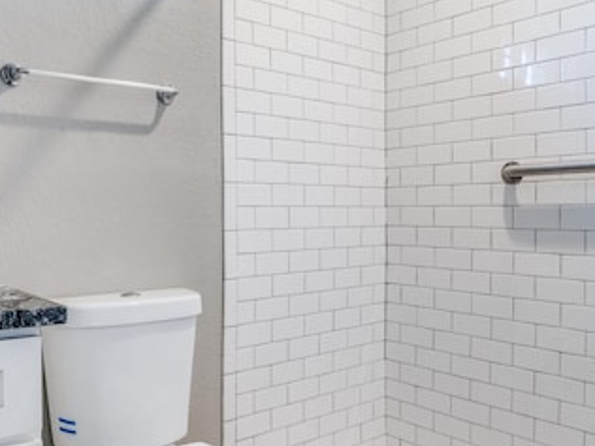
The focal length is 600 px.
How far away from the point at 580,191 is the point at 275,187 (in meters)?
0.95

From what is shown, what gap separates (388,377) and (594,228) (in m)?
0.97

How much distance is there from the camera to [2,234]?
1.47 meters

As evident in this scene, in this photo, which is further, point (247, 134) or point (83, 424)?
point (247, 134)

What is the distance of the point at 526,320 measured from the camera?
2.09 m

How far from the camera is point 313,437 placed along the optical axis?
2209 millimetres

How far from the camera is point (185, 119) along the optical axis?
6.01 ft

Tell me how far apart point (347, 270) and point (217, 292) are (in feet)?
1.97

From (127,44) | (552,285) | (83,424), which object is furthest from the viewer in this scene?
(552,285)

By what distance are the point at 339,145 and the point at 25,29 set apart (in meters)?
1.19

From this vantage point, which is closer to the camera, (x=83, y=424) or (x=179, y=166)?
(x=83, y=424)

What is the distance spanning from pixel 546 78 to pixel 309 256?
0.97m

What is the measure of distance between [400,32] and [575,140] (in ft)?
2.69

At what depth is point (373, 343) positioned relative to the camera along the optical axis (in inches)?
96.0

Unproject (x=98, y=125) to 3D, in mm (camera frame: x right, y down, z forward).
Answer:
(-569, -278, 1646)

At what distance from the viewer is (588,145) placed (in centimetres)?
194

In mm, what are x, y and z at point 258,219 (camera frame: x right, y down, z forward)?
(-138, -12, 2024)

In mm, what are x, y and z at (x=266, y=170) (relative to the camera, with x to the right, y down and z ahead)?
(-114, -179, 2043)

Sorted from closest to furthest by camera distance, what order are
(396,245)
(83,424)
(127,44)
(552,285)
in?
(83,424) < (127,44) < (552,285) < (396,245)

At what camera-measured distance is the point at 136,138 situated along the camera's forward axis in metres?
1.73

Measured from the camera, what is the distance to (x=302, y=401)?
7.12 ft

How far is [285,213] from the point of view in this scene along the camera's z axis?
210 cm

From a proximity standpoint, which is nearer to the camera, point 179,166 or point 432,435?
point 179,166
